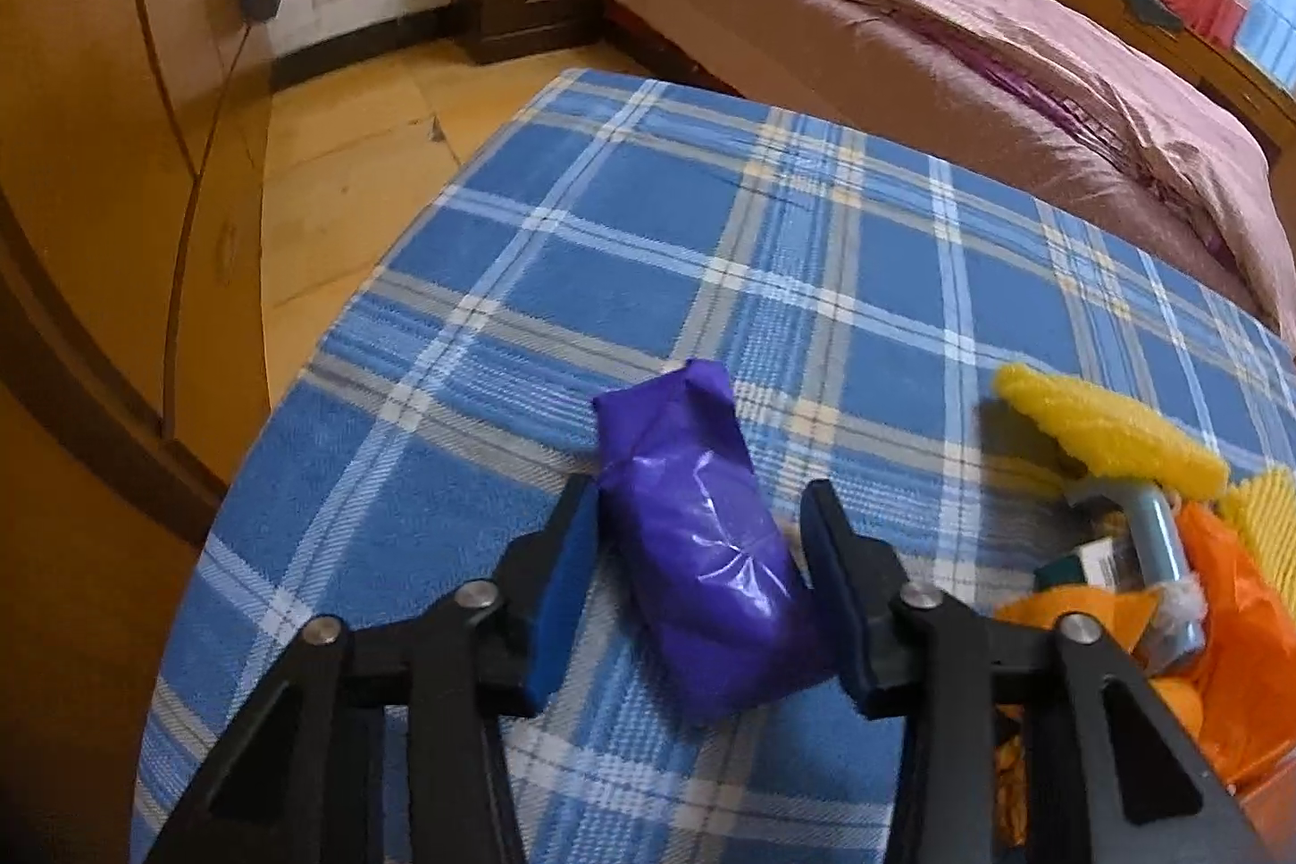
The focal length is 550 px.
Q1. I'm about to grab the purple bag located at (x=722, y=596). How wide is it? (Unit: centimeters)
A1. 3.2 cm

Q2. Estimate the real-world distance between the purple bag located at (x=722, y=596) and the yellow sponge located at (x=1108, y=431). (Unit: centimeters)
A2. 10.7 cm

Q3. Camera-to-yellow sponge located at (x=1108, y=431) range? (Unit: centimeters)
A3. 11.5 cm

